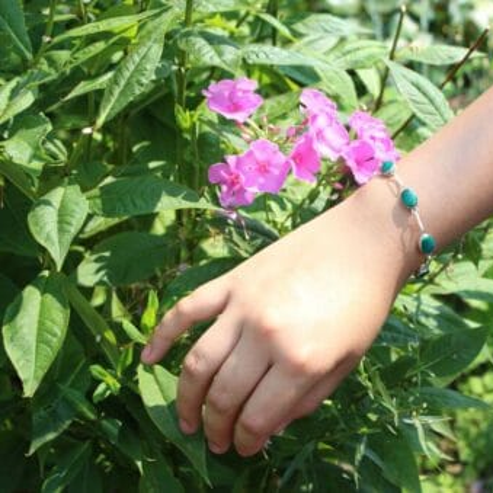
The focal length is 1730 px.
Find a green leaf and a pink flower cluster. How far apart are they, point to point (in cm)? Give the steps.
Green leaf: at (143, 197), depth ~ 94.8 cm
Pink flower cluster: at (295, 144), depth ~ 95.9 cm
Gap across the image ~ 8.8 cm
Depth gap = 95.9 - 94.8 = 1.1 cm
Distance = sqrt(gap across the image**2 + depth gap**2) = sqrt(8.8**2 + 1.1**2) = 8.9 cm
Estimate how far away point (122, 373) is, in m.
0.97
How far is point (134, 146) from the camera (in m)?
1.12
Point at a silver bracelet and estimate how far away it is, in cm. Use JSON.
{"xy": [413, 210], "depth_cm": 84.6}
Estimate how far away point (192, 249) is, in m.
1.08
